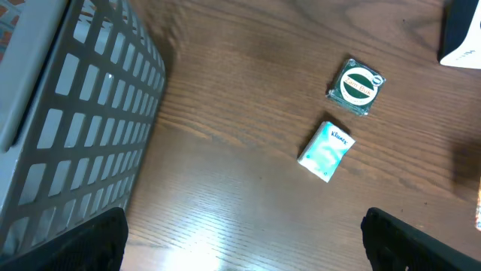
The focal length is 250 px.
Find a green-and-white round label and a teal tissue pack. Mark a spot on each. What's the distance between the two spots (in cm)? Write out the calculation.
Green-and-white round label: pixel (359, 82), depth ≈ 35.8 cm
Teal tissue pack: pixel (331, 142), depth ≈ 34.8 cm
Difference across the image ≈ 9.9 cm
Depth difference = 35.8 - 34.8 = 1.0 cm
Distance = √(difference across the image² + depth difference²) = √(9.9² + 1.0²) = 10.0 cm
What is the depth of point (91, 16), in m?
0.17
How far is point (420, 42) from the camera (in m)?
0.38
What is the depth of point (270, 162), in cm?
38.0
